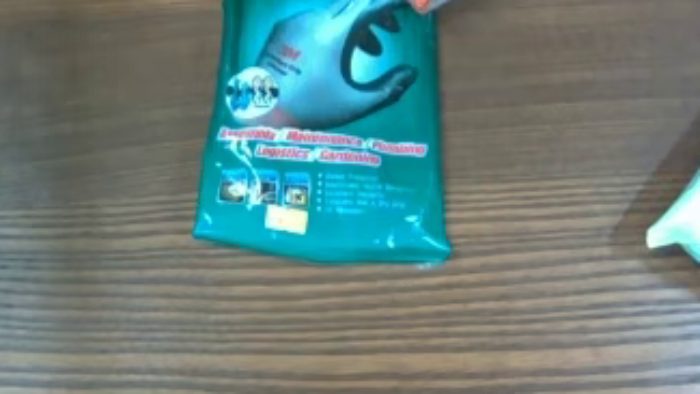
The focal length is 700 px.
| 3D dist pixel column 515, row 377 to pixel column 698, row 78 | 8.5 inches. |
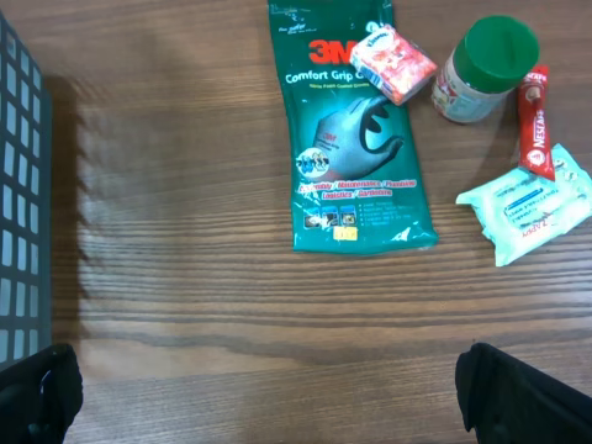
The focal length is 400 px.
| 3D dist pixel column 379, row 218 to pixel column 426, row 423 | 7.4 inches. |
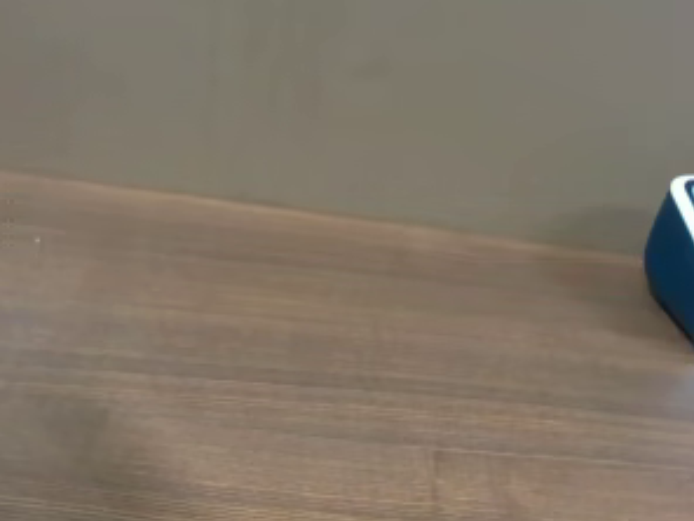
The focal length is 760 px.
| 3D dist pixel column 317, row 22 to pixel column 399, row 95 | 3.2 inches. |
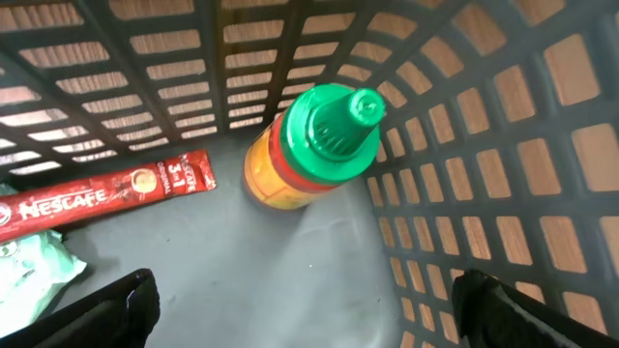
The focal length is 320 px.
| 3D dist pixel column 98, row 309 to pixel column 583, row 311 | 6.9 inches. |
